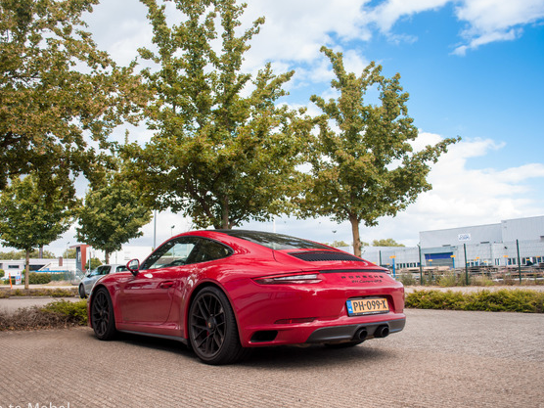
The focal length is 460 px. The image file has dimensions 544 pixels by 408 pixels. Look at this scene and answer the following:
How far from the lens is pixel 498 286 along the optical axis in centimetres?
1916

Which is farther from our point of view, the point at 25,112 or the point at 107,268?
the point at 107,268

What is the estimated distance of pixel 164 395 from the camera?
10.4 ft

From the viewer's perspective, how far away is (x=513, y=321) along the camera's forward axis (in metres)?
7.82

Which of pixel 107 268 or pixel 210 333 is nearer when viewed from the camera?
pixel 210 333

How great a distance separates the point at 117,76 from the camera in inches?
383

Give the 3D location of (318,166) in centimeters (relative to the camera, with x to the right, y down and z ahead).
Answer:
(204, -163, 2040)

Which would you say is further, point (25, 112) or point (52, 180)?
point (52, 180)

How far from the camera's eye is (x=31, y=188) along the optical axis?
89.6 feet

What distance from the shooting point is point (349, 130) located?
65.4 ft

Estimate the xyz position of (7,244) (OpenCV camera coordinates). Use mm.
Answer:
(-16094, 2439, 28004)

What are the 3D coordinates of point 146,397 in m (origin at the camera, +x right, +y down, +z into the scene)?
(-0.85, 1.32, 3.13)

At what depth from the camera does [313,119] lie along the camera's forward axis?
15.8 meters

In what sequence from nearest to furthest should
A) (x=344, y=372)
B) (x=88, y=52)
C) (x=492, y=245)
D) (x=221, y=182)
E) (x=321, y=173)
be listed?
(x=344, y=372)
(x=88, y=52)
(x=221, y=182)
(x=321, y=173)
(x=492, y=245)

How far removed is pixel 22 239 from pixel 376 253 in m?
26.8

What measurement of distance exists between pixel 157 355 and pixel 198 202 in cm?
954

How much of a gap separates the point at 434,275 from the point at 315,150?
8.47m

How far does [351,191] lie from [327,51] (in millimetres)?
6637

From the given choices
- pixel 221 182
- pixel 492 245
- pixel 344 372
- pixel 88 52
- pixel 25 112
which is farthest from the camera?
pixel 492 245

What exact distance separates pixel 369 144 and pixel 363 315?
16615 mm

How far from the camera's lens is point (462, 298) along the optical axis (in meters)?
10.6

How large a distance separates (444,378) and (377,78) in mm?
19344

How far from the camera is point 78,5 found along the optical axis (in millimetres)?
10157
